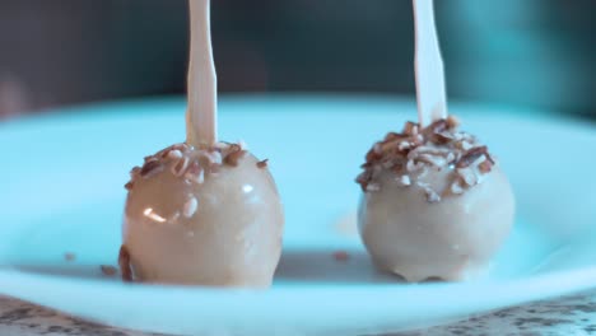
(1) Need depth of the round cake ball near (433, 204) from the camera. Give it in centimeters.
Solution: 35.3 cm.
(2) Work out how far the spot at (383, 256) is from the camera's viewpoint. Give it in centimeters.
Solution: 36.1 cm.
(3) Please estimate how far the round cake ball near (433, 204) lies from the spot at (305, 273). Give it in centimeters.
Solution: 4.2 cm.
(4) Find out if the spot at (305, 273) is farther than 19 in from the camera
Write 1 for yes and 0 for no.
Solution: 0
